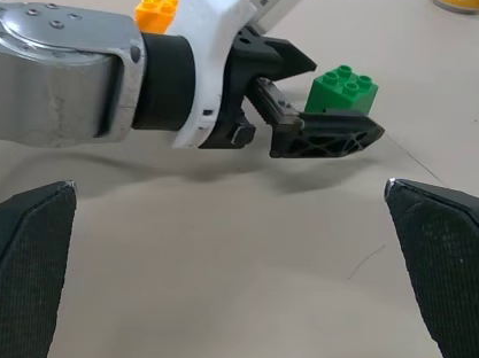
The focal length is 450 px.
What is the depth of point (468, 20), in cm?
47.3
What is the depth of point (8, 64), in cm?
16.6
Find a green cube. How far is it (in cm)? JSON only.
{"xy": [340, 88], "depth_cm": 27.6}
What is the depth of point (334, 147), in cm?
24.9
